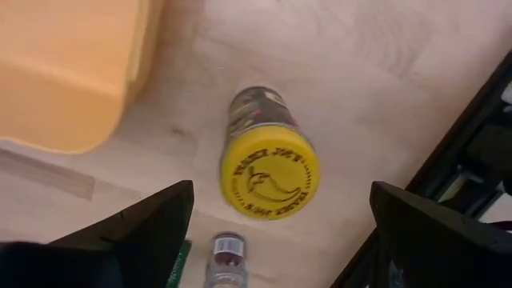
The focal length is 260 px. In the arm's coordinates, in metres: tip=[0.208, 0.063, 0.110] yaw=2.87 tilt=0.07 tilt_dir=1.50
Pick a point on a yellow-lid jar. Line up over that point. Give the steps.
Yellow-lid jar: at (269, 163)
Going straight down, the gripper lands at: (280, 173)
Error right in the picture ~ -0.004 m
Error up in the picture ~ 0.005 m
Picture right, in the arm's axes = (cos(yaw), sin(yaw)) = (cos(2.87), sin(2.87)) = (-0.963, 0.268)
Picture up, in the arm's axes = (-sin(yaw), cos(yaw)) = (-0.268, -0.963)
Move = error right * picture right + error up * picture up = -0.004 * (-0.963, 0.268) + 0.005 * (-0.268, -0.963) = (0.003, -0.006) m
Goal = tip + move = (0.208, 0.063) + (0.003, -0.006) = (0.211, 0.057) m
Distance to move = sqrt(0.003**2 + (-0.006)**2) = 0.007 m
Lined up already (within 0.02 m)? 0.007 < 0.02, so yes
